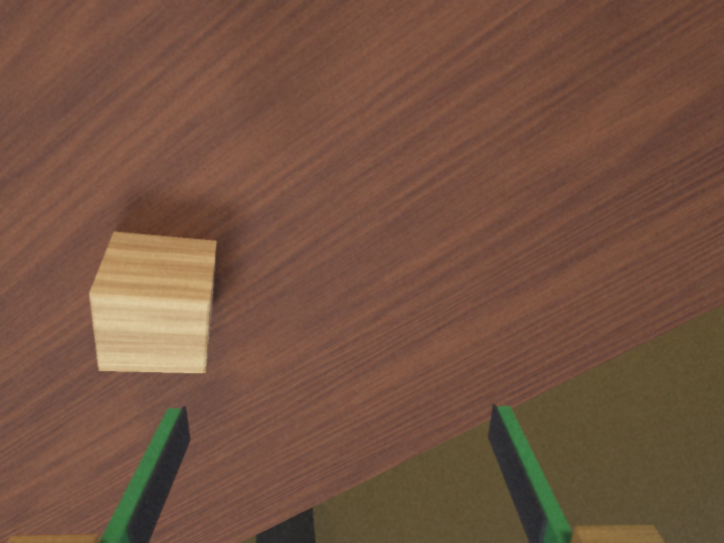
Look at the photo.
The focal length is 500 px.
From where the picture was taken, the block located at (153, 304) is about 6.0 inches away.
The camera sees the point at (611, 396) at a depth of 60.9 inches.
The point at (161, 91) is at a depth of 5.8 inches.
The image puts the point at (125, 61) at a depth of 5.6 inches.
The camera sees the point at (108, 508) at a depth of 11.0 inches.
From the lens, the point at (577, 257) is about 8.6 inches away.
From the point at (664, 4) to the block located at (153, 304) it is 7.3 inches.
